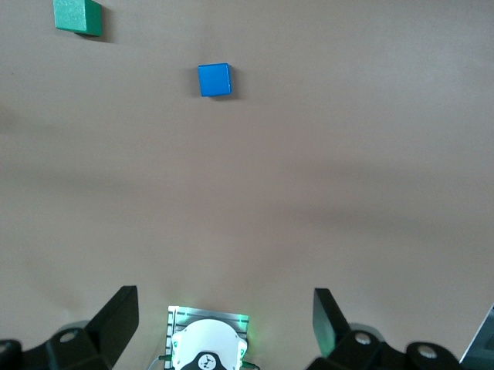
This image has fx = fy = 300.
Suppose someone at the camera is told the green cube located at column 76, row 15 is leftward of the blue cube located at column 214, row 80. Were they told the truth? Format: JSON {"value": "yes"}
If the green cube located at column 76, row 15 were turned to face the blue cube located at column 214, row 80, would it be facing to the right or left in the photo? Format: JSON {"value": "right"}
If this photo were flipped upside down, would the green cube located at column 76, row 15 appear below the blue cube located at column 214, row 80? Format: JSON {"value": "yes"}
Scanning the photo from top to bottom, do you reach the blue cube located at column 214, row 80 after the green cube located at column 76, row 15? Format: JSON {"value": "yes"}
